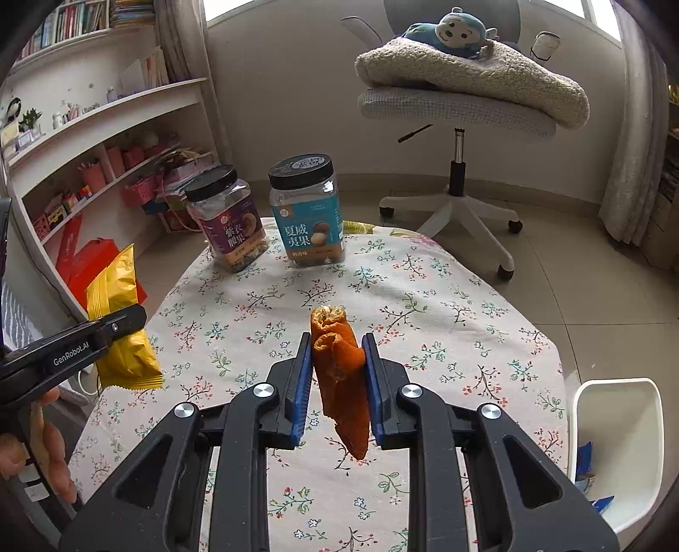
### whats closer to the camera the curled orange peel located at (339,382) or the point at (237,418)
The point at (237,418)

### How much farther into the scene does the point at (250,173) lie than the point at (122,364)? I need it in m.
Approx. 1.160 m

### What depth does the camera see the point at (289,434) at? I need it in m.
Approx. 0.063 m

### what depth is the point at (493,237) at
I need it in m.
Approx. 0.681 m

### Depth of the point at (122,274) from the viewer? I need it in m.
Approx. 0.150 m

